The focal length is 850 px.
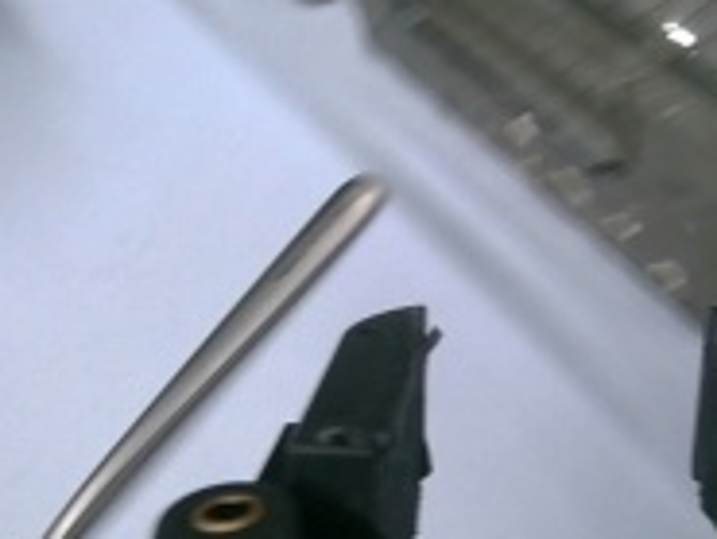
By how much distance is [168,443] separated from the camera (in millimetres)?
209

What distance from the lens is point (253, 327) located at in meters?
0.217

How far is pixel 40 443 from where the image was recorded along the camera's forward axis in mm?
218

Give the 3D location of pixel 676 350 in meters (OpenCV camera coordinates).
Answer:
(0.075, 0.019, 0.189)

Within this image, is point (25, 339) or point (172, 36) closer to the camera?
point (25, 339)

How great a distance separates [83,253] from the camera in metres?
0.248

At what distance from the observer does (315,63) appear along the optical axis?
0.267m

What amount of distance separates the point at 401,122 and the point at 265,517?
0.620 ft

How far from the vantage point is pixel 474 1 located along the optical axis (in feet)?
0.628

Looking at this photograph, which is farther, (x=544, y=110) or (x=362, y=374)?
(x=544, y=110)

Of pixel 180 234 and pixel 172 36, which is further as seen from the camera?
pixel 172 36

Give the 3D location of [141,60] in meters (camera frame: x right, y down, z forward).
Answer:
(-0.068, -0.067, 0.286)

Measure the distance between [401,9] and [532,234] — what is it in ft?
0.229

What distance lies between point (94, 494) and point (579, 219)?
0.135 meters

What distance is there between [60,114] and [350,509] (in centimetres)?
23.9

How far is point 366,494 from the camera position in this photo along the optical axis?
7.0 centimetres

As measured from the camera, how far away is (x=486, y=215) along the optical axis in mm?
222

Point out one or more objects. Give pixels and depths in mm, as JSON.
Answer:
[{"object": "fork", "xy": [184, 374], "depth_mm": 216}]
